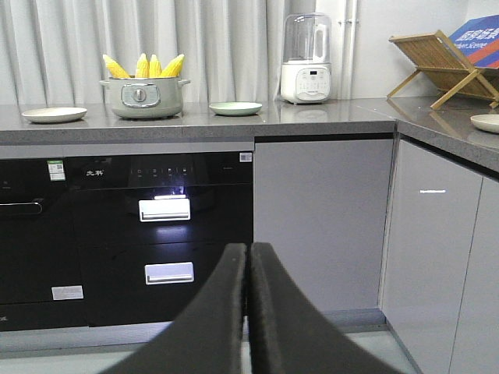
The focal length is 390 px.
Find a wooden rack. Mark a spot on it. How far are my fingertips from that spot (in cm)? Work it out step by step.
Where the fingertips would meet: pixel (249, 272), depth ≈ 12.0 cm
Wooden rack: pixel (441, 67), depth ≈ 151.2 cm
Ahead = object depth − fingertip depth = 151.2 − 12.0 = 139.2 cm
Right of the fingertips ≈ 74.5 cm
Down from the fingertips ≈ -45.1 cm
Total distance = √(ahead² + right² + down²) = √(139.2² + 74.5² + (-45.1)²) = 164.2 cm
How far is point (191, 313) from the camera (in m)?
0.08
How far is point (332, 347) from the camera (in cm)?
6.7
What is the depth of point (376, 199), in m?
1.31
